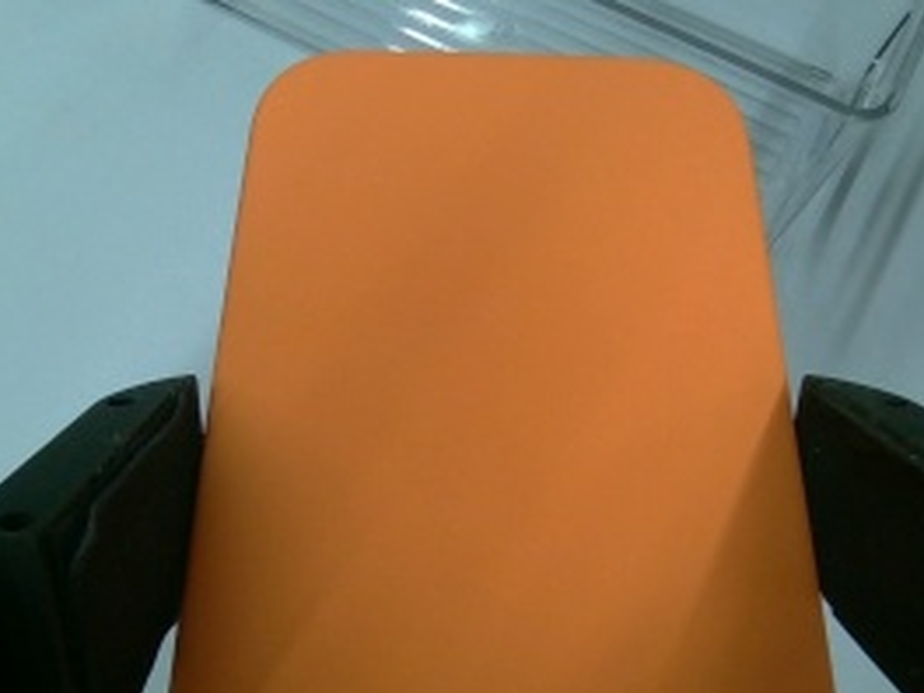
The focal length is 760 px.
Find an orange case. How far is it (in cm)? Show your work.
Position in the image: (495, 456)
Endpoints: (208, 446), (792, 446)
Size in pixels = 792 - 208 = 584 px
True size: about 6.7 cm
Distance = focal length * true size / size in pixels = 760 * 6.7 / 584 = 8.7 cm
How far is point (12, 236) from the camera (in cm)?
26.1
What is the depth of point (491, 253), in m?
0.10
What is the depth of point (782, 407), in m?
0.09
